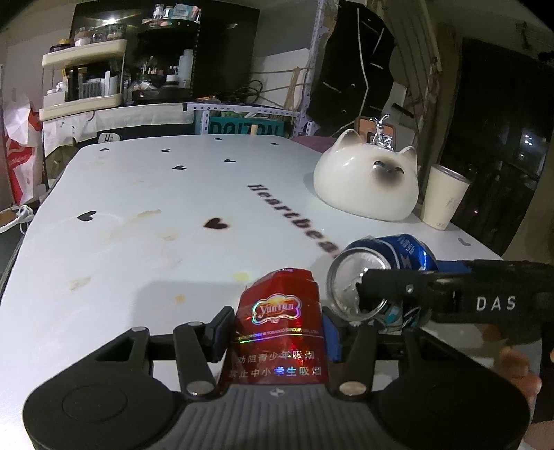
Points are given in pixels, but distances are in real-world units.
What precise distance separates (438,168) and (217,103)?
0.79 meters

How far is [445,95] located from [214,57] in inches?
82.76

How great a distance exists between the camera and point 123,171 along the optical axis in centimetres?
39.8

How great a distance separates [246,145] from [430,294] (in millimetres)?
662

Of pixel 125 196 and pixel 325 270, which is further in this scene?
pixel 125 196

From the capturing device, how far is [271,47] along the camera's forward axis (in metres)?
0.95

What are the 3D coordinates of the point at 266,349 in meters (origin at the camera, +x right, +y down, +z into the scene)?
(-0.005, 0.047, 0.121)

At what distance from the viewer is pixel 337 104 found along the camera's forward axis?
93.6 centimetres

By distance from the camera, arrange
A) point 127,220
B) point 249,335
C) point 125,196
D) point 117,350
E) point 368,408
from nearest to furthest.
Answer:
point 368,408 < point 117,350 < point 249,335 < point 127,220 < point 125,196

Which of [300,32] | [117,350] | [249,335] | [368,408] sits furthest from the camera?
[300,32]

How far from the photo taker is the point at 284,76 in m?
0.93

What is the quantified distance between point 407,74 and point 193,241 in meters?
1.55

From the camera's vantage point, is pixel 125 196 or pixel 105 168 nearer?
pixel 125 196

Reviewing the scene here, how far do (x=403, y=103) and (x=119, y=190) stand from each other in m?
1.50

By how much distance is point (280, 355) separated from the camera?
0.12m

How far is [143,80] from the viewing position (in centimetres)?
67.5

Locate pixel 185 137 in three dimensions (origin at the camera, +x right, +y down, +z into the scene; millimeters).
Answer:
(-281, -356, 702)

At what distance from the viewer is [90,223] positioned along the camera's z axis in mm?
244

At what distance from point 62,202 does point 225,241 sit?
268mm

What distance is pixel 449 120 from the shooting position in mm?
1795

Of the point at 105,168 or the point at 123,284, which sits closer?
the point at 123,284

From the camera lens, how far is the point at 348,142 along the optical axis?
1.127 feet

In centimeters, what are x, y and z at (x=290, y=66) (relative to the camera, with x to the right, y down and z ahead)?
(5.6, -79.0, 88.9)
